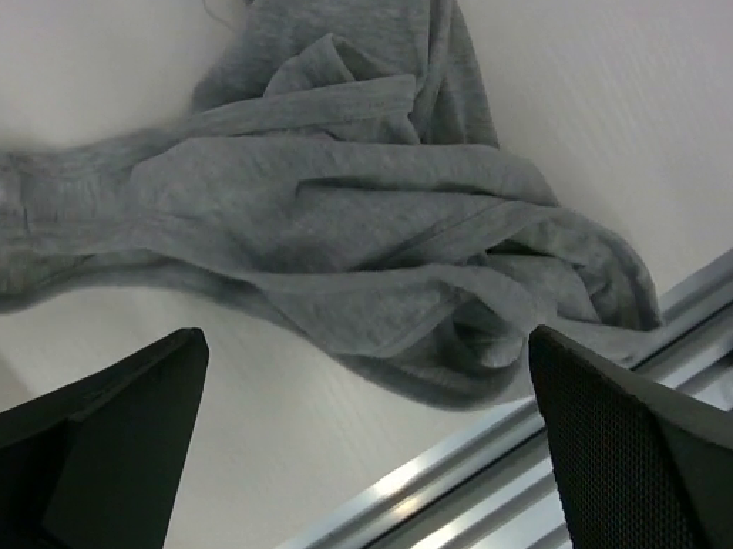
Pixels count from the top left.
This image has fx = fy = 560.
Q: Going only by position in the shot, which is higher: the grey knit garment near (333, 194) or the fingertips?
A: the grey knit garment near (333, 194)
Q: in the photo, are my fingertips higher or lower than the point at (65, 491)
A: higher
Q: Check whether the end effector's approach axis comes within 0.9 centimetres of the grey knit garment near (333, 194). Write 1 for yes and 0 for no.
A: 0
